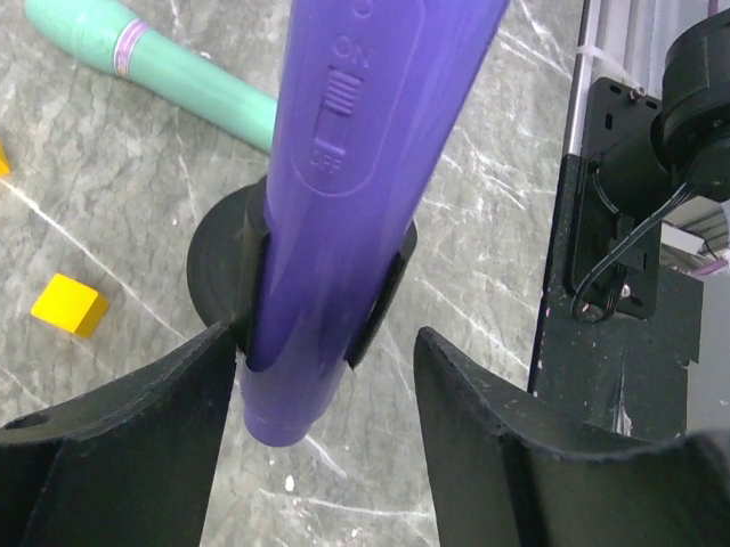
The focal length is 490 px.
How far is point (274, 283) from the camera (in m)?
0.116
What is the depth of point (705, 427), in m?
0.339
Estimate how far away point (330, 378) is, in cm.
14.4
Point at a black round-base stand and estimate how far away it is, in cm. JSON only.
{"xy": [216, 251], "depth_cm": 29.5}
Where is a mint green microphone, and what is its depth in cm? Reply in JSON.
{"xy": [95, 29], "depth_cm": 29.1}
